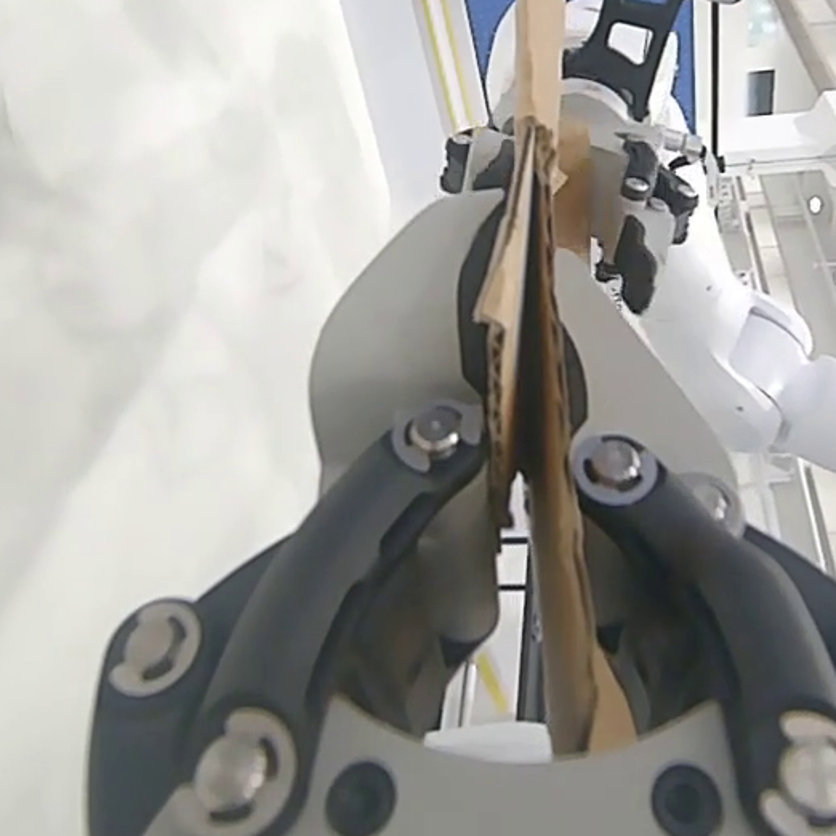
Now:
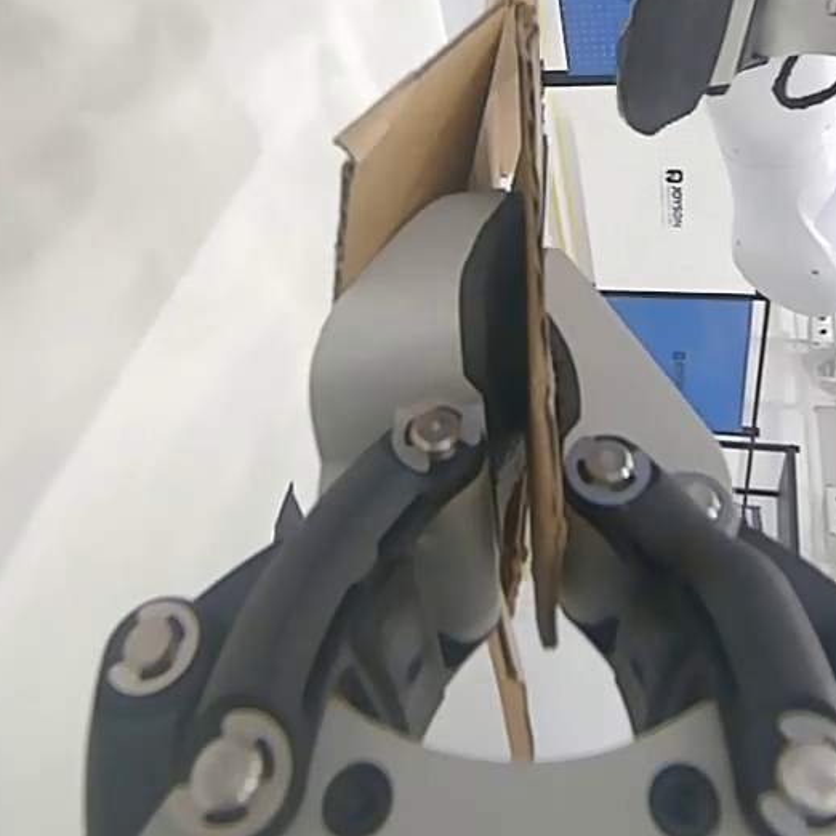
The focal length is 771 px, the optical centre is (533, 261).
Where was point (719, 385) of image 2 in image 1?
hidden
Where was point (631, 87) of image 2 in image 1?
moved
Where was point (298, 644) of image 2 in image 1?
on the gripper
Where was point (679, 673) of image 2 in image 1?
on the gripper
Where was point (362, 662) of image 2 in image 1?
on the gripper
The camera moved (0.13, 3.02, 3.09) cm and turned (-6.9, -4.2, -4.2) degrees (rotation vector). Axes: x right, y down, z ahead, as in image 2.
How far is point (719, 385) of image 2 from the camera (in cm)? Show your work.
In image 1: hidden, so can't triangulate
Estimated depth ~ 406.9 cm
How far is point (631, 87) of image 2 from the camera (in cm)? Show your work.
In image 1: it moved, so can't triangulate
Estimated depth ~ 24.2 cm
